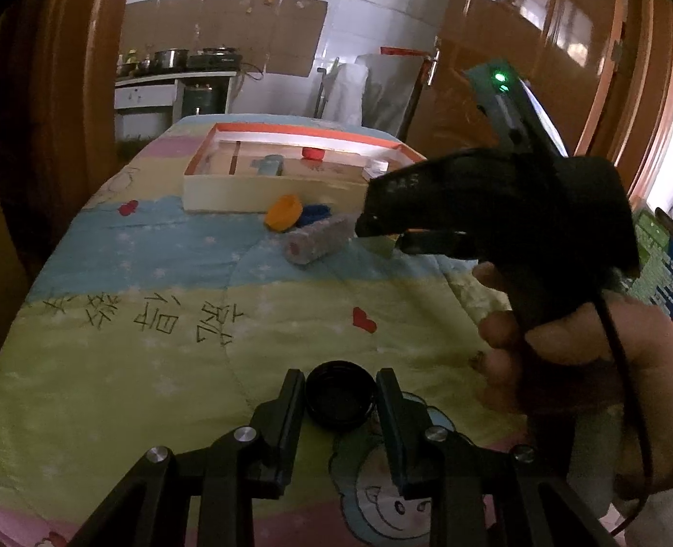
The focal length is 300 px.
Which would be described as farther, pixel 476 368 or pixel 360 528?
pixel 476 368

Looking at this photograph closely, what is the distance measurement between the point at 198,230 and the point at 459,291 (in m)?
0.200

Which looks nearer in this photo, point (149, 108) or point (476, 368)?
point (476, 368)

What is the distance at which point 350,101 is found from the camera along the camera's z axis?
1.384m

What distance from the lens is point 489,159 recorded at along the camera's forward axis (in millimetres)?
89

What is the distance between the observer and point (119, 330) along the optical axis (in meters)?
0.121

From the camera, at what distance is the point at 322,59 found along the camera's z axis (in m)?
1.774

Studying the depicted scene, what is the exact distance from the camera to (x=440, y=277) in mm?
219

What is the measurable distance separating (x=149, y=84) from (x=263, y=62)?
834mm

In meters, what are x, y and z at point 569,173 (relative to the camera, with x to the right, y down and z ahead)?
(0.074, -0.035, 0.070)

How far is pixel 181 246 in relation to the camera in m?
0.184

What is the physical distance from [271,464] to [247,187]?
0.204m

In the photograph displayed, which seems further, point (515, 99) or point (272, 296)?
point (272, 296)

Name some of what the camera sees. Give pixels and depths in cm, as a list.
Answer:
- cartoon-print quilt (152, 272): 15.9 cm
- black round cap (341, 395): 11.6 cm

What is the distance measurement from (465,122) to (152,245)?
0.987 metres

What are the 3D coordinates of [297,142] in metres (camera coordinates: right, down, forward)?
(-0.059, -0.198, 0.416)

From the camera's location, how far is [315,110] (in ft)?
6.430

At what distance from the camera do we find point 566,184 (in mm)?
71
